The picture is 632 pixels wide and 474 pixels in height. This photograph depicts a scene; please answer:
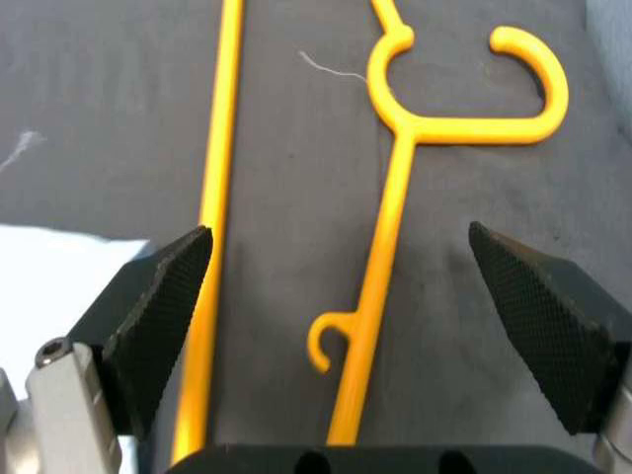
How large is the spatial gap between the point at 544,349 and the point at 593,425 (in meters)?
0.016

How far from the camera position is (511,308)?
10.1 cm

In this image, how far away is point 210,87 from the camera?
18.8 cm

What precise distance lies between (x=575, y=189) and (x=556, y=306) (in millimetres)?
118

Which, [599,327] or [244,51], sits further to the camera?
[244,51]

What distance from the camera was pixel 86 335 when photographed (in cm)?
7.4

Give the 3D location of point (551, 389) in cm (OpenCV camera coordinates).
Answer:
(6.4, 3.0, 8.5)

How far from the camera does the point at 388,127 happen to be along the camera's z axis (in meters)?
0.179

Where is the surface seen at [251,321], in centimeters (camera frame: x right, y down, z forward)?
(-3.1, 3.1, 16.0)

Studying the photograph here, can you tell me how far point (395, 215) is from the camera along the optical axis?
0.160 m

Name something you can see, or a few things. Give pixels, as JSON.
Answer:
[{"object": "hanger", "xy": [385, 227]}]

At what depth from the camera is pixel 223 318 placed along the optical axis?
16.1cm

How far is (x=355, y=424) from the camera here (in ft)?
0.459

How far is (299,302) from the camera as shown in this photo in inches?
6.34

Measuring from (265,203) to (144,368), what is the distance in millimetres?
101

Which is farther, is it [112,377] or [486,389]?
[486,389]

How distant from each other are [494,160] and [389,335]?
9.2 cm
